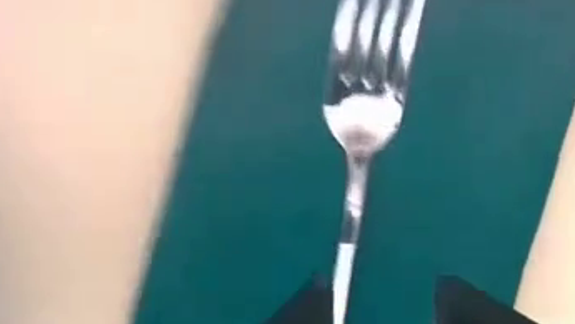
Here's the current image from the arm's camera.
In this image, the depth of the surface at <534, 176> is roughly sixteen centimetres.
The distance from the camera to the surface at <332, 259> is fifteen centimetres.
The distance separating the surface at <252, 202> and the surface at <472, 40> is roughly eight centimetres.
Seen from the camera, the surface at <67, 101> lies at a depth of eighteen centimetres.
